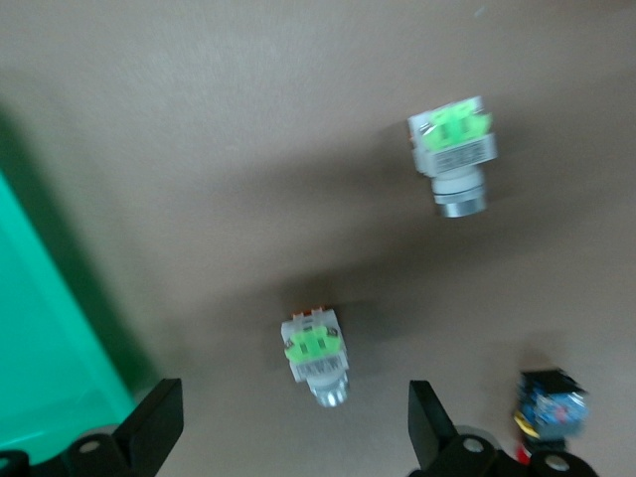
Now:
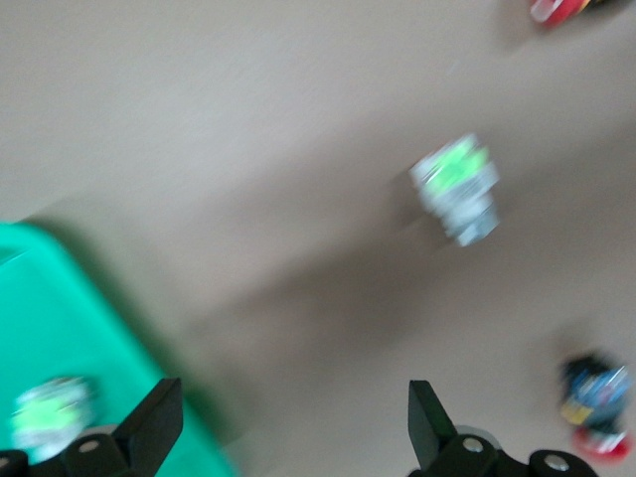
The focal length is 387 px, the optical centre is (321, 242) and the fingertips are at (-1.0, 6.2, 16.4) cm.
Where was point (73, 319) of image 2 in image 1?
out of view
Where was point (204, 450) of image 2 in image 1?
[112, 394]
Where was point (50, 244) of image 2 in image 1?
out of view
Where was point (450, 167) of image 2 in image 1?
[448, 125]
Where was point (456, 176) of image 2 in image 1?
[455, 136]
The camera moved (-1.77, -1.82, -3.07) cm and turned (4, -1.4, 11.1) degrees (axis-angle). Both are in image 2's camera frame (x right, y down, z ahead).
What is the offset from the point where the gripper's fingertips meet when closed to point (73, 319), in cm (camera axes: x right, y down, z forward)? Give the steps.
Same point in image 1: out of view, so can't triangulate
Estimated depth ≈ 27.0 cm
Right of the camera ≈ -17.5 cm
Down from the camera ≈ 5.4 cm
Offset = (right, down, depth) − fingertips = (-17.5, 5.4, 27.0) − (-1.0, 6.2, 16.4) = (-16.5, -0.8, 10.6) cm
Between the fingers? no
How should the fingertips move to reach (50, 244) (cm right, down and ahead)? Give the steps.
Same point in image 1: out of view, so can't triangulate
Estimated depth ≈ 23.9 cm
Right of the camera ≈ -17.0 cm
Down from the camera ≈ 0.1 cm
Offset = (right, down, depth) − fingertips = (-17.0, 0.1, 23.9) − (-1.0, 6.2, 16.4) = (-16.0, -6.1, 7.5) cm
Between the fingers? no
